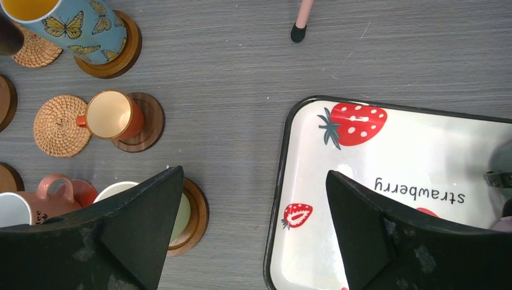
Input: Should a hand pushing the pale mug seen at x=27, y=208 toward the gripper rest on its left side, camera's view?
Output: Yes
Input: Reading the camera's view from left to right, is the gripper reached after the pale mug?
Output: Yes
